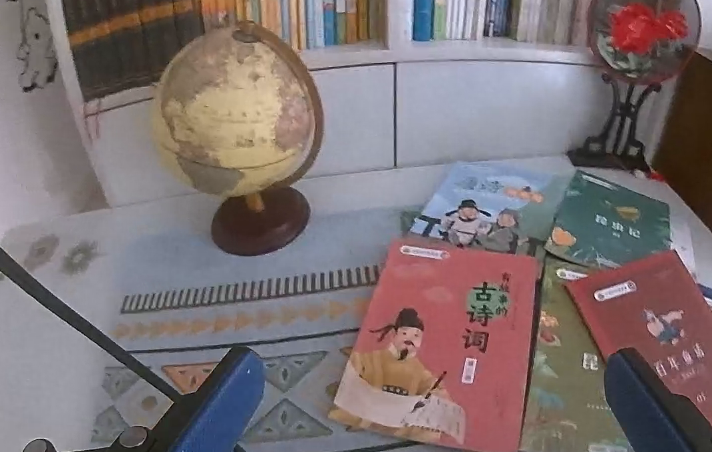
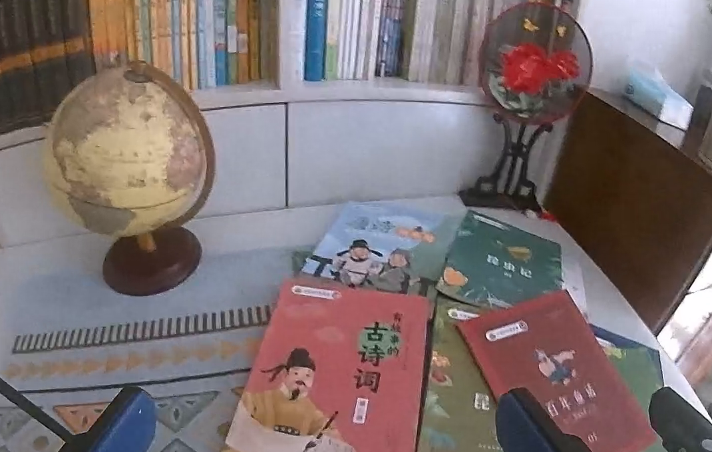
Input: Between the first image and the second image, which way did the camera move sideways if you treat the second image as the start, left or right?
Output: Left.
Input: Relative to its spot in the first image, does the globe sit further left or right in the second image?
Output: Left.
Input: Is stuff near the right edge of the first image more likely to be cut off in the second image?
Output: No.
